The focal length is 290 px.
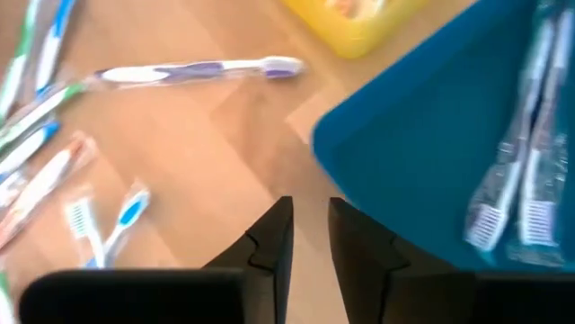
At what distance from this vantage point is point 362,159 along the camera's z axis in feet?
0.743

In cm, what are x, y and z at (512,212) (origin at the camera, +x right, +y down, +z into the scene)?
(15.6, 3.6, 20.0)

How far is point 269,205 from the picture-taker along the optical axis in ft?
0.760

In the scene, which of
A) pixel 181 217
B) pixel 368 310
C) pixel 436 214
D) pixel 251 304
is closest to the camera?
pixel 251 304

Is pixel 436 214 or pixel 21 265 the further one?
pixel 21 265

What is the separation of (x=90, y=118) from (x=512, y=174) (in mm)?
344

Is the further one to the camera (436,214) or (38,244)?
(38,244)

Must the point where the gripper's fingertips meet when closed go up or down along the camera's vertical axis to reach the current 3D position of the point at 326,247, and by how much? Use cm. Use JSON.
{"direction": "down", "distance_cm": 4.8}

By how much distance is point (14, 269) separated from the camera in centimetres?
24.7

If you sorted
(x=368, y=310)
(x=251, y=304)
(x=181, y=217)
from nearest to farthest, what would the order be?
(x=251, y=304), (x=368, y=310), (x=181, y=217)

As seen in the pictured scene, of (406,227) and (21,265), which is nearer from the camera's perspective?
(406,227)

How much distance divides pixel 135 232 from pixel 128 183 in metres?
0.042

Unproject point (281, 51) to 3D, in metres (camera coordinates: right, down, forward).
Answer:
(-0.004, -0.092, 0.247)

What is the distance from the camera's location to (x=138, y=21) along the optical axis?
26.8 cm

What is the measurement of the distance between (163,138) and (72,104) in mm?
96

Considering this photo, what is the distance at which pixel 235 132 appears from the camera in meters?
0.243

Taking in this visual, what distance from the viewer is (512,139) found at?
0.208m

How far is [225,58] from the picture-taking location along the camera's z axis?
253 millimetres

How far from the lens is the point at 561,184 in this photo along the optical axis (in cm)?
20.0

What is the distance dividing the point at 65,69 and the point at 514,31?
1.271 feet

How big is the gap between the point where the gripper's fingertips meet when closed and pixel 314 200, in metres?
0.120

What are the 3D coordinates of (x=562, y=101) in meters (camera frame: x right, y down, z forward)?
(0.201, -0.043, 0.210)

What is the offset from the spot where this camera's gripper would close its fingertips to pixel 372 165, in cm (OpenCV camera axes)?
(5.6, -1.5, 11.6)

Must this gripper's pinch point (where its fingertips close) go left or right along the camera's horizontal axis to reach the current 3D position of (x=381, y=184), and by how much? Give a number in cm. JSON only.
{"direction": "right", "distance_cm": 6.2}

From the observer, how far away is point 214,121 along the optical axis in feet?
0.808

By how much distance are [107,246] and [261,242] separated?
0.226m

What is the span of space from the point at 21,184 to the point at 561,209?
42.7 cm
